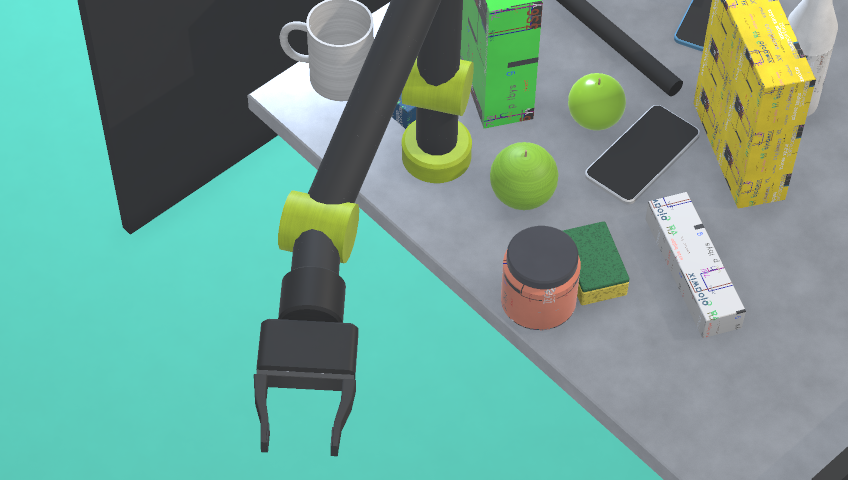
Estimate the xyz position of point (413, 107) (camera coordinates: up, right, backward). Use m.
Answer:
(0.161, -0.013, -2.345)

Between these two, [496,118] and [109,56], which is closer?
[496,118]

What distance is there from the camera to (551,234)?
2158mm

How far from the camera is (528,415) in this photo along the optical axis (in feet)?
9.41

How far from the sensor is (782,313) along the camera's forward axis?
2.21 meters

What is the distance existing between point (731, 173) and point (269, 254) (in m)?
0.97

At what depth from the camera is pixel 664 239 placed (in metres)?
2.24

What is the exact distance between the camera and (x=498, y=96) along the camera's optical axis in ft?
7.64

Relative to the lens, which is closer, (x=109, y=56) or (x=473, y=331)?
(x=109, y=56)

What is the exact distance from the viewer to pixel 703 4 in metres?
2.49

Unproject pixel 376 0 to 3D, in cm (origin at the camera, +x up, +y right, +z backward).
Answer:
(39.0, -7.7, -314.0)

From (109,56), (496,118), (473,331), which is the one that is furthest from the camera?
(473,331)

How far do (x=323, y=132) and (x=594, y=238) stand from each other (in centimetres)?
37.2

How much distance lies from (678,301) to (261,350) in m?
0.55

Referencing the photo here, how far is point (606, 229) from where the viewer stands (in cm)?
224.0

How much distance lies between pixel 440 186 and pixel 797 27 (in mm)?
463

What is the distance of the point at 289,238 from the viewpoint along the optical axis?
2.00 meters
